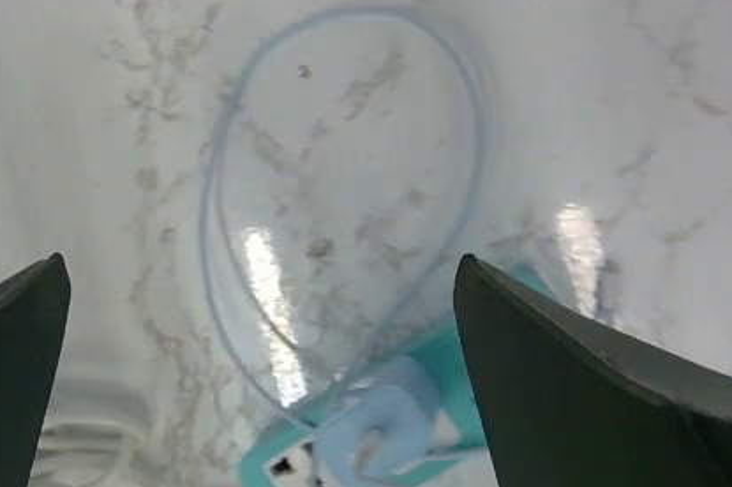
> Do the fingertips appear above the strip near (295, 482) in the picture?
yes
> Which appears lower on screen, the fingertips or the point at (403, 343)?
the point at (403, 343)
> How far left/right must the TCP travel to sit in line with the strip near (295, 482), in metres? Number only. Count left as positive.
-0.015
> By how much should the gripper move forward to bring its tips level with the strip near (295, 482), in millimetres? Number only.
14
